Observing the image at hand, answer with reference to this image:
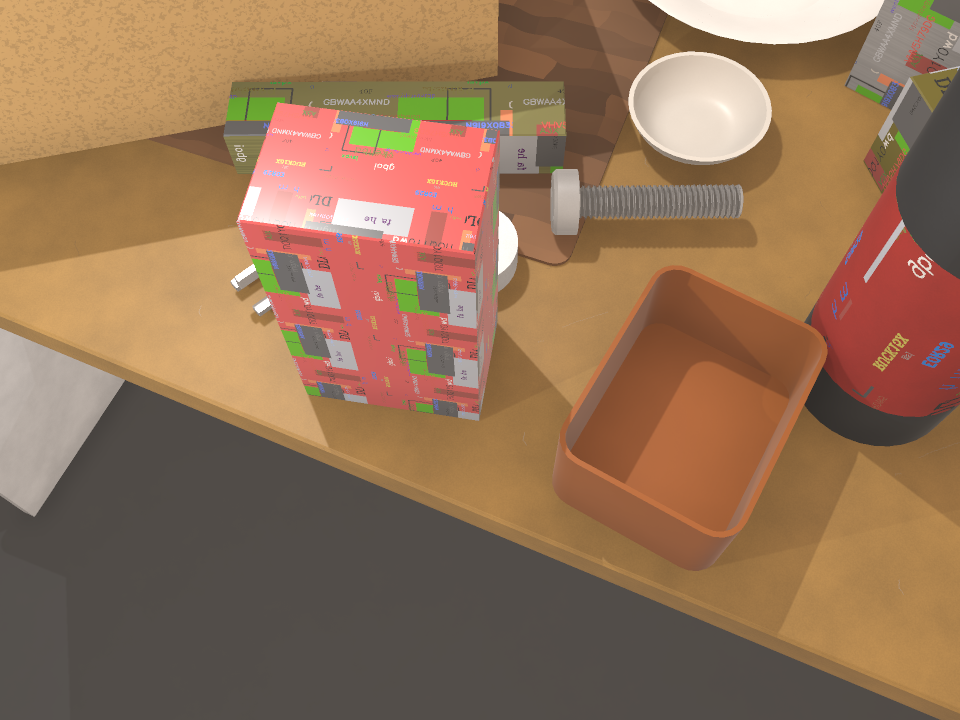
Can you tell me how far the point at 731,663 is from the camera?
1338 millimetres

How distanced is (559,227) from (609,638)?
952 mm

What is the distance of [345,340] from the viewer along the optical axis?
0.452 meters

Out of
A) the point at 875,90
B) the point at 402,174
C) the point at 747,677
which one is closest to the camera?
the point at 402,174

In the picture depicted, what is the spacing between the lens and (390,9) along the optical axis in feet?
1.813

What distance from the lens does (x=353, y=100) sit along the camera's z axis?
56.4 cm

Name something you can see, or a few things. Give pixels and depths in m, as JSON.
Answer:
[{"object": "box", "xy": [379, 254], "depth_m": 0.378}, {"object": "bowl", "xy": [699, 107], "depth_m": 0.605}]

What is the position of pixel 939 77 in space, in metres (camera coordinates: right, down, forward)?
(0.254, -0.156, 0.522)

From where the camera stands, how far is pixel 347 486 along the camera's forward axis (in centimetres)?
146.1

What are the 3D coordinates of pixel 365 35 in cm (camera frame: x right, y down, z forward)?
(-6.9, -19.4, 56.6)

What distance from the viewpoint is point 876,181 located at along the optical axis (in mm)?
580

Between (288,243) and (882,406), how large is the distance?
29.7 cm

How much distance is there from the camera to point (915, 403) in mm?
455

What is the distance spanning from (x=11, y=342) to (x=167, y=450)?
1.046 ft

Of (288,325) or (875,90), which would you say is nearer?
(288,325)

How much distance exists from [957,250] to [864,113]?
28.0 cm

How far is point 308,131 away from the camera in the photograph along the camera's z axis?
0.393 m

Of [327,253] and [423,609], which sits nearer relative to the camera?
[327,253]
